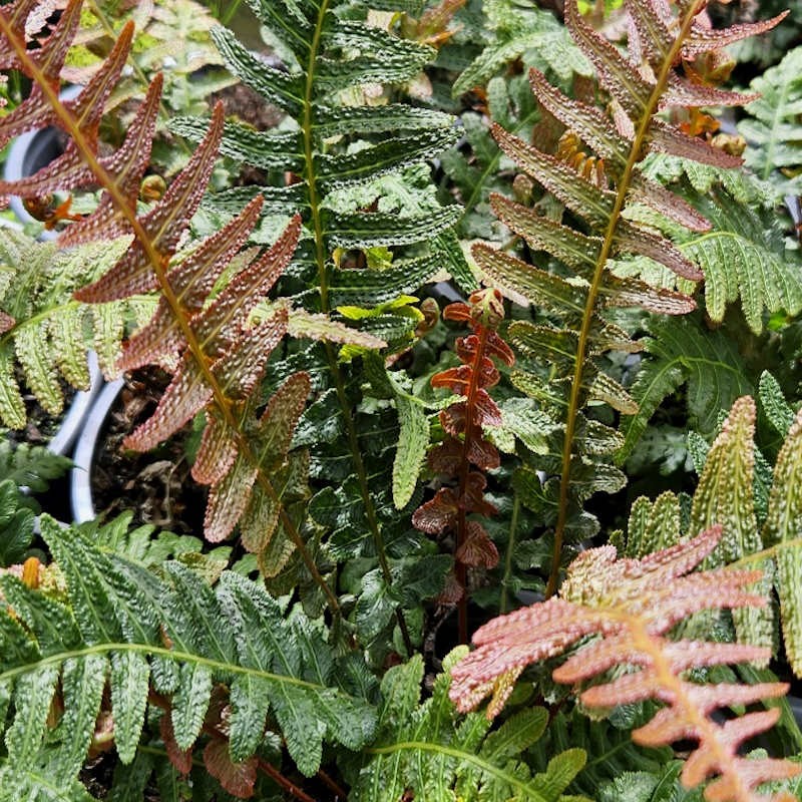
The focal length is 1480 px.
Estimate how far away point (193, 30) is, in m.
0.734
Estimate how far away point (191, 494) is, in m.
0.699
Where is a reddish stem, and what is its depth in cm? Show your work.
Pixel: (463, 482)
Edge pixels: (460, 642), (478, 326)
Size in pixels = sqrt((478 - 460)**2 + (642 - 326)**2) = 317 px
Actual size ~ 11.4 cm
Depth = focal length * actual size / size in pixels = 1480 * 11.4 / 317 = 53.2 cm
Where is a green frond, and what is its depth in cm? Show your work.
Pixel: (683, 368)
Edge pixels: (616, 455), (728, 339)
Size in pixels = sqrt((728 - 616)**2 + (455 - 339)**2) = 161 px
Actual size ~ 6.6 cm
Depth = focal length * actual size / size in pixels = 1480 * 6.6 / 161 = 60.7 cm
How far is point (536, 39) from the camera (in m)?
0.673
